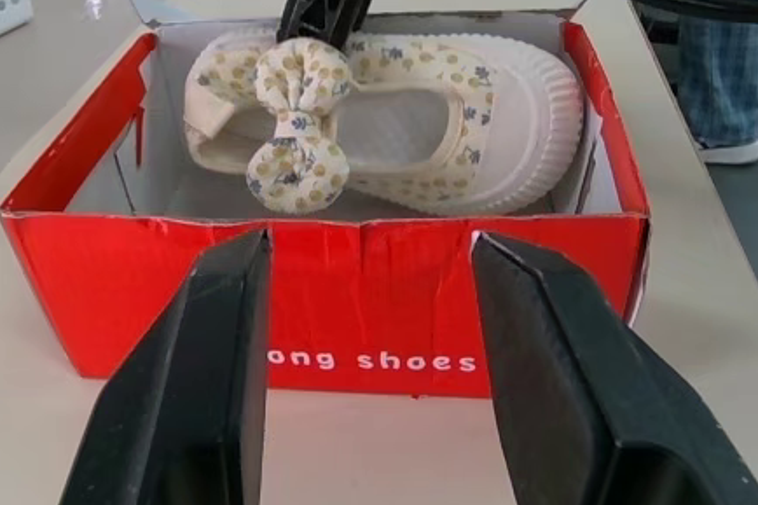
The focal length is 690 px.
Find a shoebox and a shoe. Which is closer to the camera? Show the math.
Shoebox: pixel (110, 278), depth ~ 22.5 cm
Shoe: pixel (432, 158), depth ~ 26.7 cm
Compare the depths: 22.5 < 26.7
Answer: shoebox
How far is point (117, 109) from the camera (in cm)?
28.1
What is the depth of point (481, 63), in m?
0.260
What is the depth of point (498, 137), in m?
0.262
